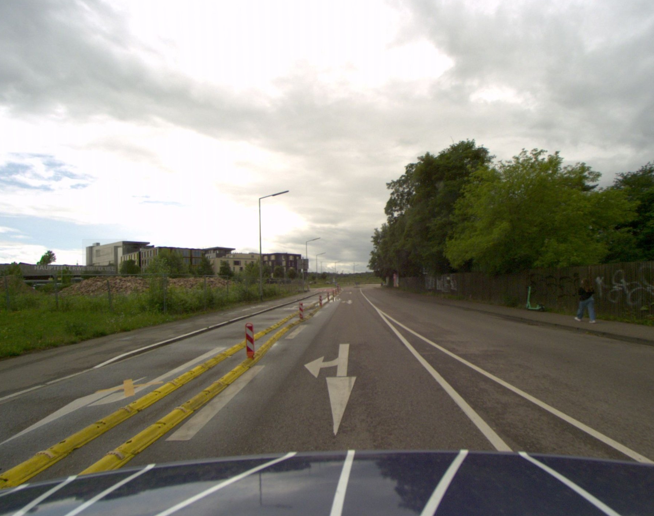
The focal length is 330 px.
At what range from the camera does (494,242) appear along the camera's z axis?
597 inches

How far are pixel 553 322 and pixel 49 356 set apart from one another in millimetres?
15472

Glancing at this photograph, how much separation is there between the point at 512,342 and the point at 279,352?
627 centimetres

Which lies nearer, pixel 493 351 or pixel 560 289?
pixel 493 351

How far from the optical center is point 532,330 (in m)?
10.8

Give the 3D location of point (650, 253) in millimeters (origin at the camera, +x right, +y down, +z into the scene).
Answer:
(48288, -757, 46171)

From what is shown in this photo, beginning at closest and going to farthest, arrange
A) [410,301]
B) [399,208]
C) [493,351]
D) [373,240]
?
[493,351]
[410,301]
[399,208]
[373,240]

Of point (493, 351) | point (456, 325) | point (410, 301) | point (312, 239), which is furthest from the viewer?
point (312, 239)

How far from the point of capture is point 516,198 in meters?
18.2

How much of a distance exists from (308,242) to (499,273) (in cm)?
3962

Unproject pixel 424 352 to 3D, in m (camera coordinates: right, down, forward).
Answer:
(2.26, 2.16, 7.31)

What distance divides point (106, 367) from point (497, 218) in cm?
1657

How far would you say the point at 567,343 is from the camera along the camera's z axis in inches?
331

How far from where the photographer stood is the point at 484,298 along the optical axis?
2100 centimetres

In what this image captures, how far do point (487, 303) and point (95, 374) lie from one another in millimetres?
20008

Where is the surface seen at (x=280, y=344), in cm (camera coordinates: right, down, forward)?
(-123, 239, 917)

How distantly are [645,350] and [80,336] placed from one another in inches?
584

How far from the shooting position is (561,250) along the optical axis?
13.4m

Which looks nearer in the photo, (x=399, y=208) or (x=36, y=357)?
(x=36, y=357)

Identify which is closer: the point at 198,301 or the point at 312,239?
the point at 198,301

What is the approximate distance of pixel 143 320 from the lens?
41.6ft

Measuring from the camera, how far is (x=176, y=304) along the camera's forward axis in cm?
1576

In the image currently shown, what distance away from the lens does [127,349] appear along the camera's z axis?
8.87 metres
